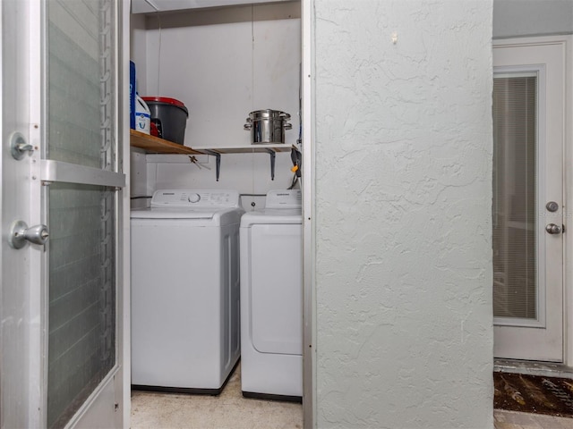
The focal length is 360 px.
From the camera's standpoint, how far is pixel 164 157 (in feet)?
8.85

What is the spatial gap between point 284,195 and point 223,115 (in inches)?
30.1

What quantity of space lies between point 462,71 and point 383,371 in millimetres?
1120

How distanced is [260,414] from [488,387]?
1073 millimetres

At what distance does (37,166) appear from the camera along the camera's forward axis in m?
1.05

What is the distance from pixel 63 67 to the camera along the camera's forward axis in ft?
3.84

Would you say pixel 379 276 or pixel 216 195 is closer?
pixel 379 276

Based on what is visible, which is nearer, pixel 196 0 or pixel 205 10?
pixel 196 0

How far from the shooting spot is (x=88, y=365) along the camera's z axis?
1332 millimetres

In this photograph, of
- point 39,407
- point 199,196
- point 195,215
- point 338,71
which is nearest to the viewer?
point 39,407

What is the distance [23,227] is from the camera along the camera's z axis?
3.35 ft

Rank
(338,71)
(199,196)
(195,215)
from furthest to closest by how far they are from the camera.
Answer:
(199,196)
(195,215)
(338,71)

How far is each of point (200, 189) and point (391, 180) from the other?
1.69 metres

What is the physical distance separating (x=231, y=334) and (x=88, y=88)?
149 cm

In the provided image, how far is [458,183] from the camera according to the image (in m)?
1.30

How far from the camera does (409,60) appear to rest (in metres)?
1.30

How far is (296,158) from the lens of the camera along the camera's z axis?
86.6 inches

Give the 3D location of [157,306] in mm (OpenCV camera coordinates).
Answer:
(-700, 497, 1971)

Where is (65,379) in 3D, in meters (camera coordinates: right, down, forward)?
(-0.73, 0.55, 1.21)

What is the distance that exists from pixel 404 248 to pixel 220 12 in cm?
226

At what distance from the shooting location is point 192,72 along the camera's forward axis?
105 inches

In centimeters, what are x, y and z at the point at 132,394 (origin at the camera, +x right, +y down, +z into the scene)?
(-85, 99, 200)
